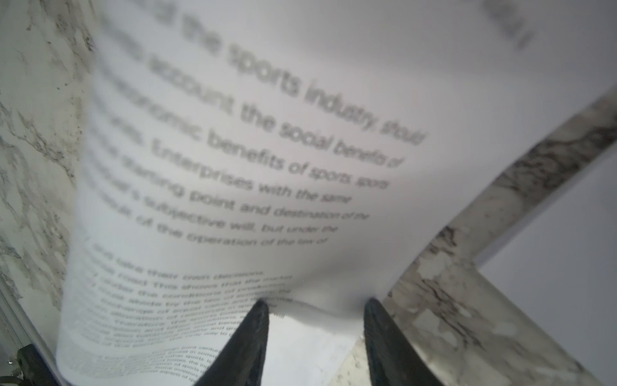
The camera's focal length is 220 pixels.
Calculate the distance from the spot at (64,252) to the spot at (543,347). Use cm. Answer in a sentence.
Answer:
The distance of the spot at (64,252) from the spot at (543,347) is about 34.3 cm.
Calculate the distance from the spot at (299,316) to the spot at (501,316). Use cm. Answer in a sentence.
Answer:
The distance of the spot at (299,316) from the spot at (501,316) is about 7.8 cm.
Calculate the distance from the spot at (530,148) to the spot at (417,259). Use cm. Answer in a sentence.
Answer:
The distance of the spot at (530,148) from the spot at (417,259) is about 4.9 cm.
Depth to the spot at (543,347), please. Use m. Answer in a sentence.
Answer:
The camera is separated from the spot at (543,347) by 0.073 m.
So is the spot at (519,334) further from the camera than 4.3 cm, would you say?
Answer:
yes
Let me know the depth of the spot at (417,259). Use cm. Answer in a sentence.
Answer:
The range from the camera to the spot at (417,259) is 8.4 cm.
